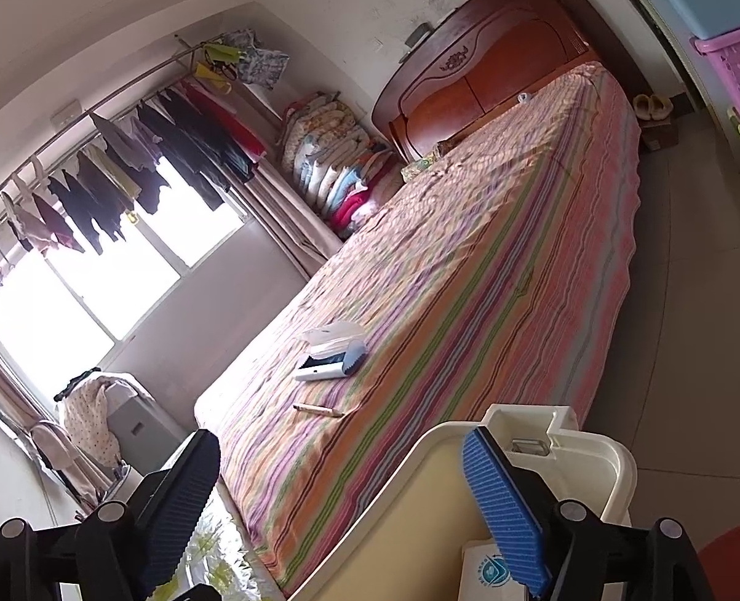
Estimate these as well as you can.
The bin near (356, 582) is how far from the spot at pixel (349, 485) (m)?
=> around 0.153 meters
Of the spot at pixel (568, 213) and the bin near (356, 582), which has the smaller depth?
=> the bin near (356, 582)
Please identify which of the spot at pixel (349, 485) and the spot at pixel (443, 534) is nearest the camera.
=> the spot at pixel (443, 534)
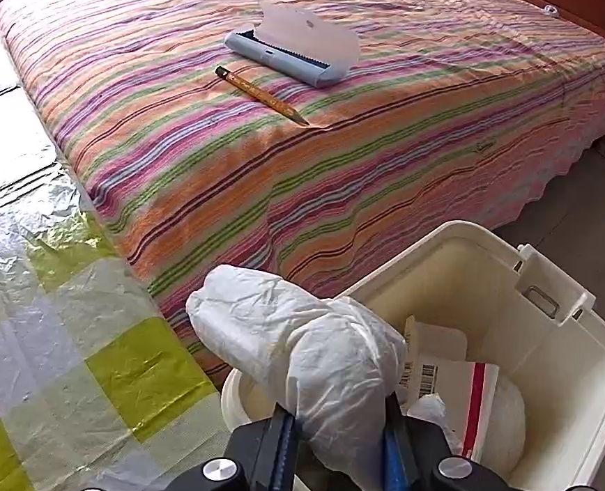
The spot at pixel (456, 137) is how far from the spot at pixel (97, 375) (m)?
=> around 0.497 meters
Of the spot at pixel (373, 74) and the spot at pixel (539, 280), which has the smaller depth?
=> the spot at pixel (539, 280)
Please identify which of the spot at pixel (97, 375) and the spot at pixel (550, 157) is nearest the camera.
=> the spot at pixel (97, 375)
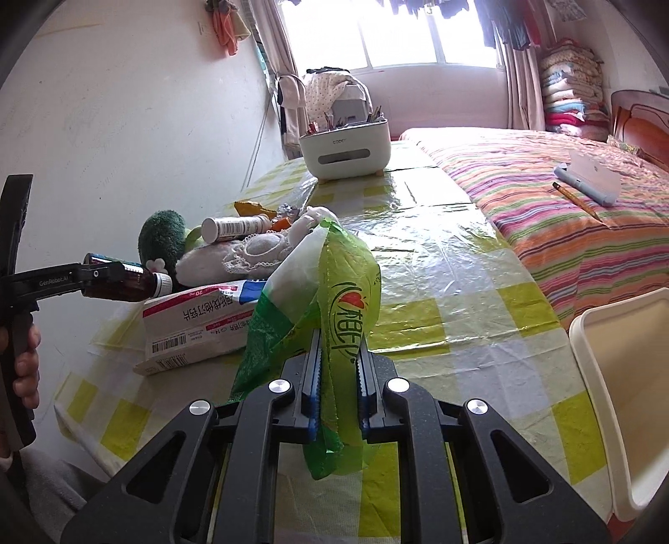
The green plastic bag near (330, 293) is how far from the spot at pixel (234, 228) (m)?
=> around 0.219 meters
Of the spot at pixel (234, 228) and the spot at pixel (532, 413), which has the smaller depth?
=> the spot at pixel (532, 413)
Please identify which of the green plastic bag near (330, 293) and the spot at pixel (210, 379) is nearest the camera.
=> the green plastic bag near (330, 293)
